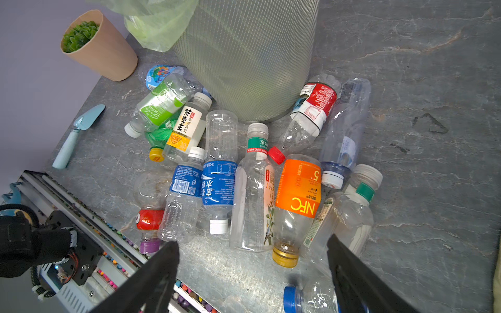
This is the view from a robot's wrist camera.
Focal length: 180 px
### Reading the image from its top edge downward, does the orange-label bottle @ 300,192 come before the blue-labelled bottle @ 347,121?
no

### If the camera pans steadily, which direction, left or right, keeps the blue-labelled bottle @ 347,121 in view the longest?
right

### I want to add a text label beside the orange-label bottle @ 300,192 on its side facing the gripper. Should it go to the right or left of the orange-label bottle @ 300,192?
left

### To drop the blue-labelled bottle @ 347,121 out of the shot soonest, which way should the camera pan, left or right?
left

